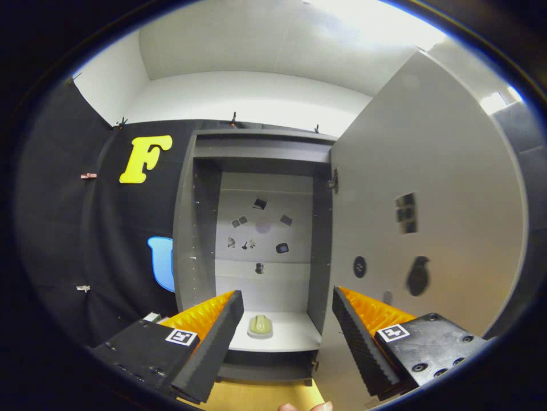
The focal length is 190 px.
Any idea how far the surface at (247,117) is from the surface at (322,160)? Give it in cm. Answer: Around 76.8 centimeters, point to point.
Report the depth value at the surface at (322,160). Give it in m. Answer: Roughly 0.411 meters from the viewpoint.
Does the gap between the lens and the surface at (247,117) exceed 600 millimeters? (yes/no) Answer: yes
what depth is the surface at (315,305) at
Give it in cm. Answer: It's about 50.5 centimeters away.
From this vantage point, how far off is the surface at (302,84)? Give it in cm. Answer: Roughly 110.7 centimeters from the viewpoint.
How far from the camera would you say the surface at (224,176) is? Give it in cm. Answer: Somewhere near 68.8 centimeters.
